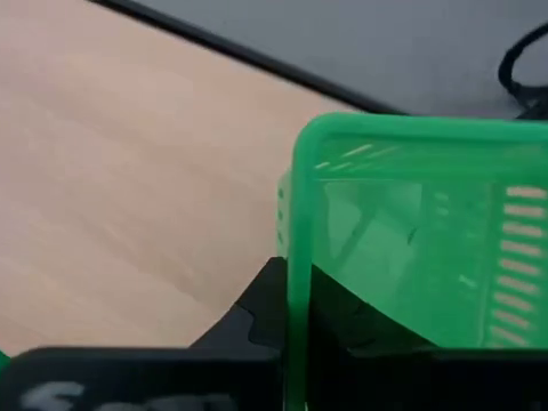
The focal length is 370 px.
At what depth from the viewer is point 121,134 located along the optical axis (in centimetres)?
19.0

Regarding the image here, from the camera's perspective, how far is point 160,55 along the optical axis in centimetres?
19.6

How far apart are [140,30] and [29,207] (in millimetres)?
113

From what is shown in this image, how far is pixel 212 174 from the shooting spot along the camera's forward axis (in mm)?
184

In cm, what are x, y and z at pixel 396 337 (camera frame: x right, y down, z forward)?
(2.1, 2.2, 6.4)

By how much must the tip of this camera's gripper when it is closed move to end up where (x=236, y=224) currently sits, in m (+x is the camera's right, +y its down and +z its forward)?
(-0.021, -0.010, 0.070)

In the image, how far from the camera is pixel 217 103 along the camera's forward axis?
0.624 ft

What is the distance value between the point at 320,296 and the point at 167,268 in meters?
0.117

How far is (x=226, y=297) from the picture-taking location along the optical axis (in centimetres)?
17.4

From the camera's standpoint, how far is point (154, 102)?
19.2 centimetres

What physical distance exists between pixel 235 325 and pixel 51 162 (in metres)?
0.173

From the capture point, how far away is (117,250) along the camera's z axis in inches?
7.10

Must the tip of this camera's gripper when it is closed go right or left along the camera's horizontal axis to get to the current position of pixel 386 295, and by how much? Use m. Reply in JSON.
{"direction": "right", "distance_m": 0.048}

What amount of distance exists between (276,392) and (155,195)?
0.161 m

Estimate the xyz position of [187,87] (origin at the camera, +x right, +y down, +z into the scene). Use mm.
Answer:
(-46, -62, 192)

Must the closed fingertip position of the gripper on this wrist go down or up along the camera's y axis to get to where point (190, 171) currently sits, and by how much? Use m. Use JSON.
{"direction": "up", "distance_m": 0.036}

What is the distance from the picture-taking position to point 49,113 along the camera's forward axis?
0.638 ft

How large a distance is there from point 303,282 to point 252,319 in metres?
0.015

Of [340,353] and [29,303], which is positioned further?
[29,303]

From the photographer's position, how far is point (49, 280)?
17.9 centimetres

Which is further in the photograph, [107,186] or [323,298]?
[107,186]

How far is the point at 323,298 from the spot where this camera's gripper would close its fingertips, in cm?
3.2

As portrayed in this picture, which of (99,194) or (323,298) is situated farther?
(99,194)

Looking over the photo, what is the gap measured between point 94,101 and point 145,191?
2.35 inches

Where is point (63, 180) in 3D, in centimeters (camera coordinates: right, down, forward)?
(-11.1, -1.3, 18.8)
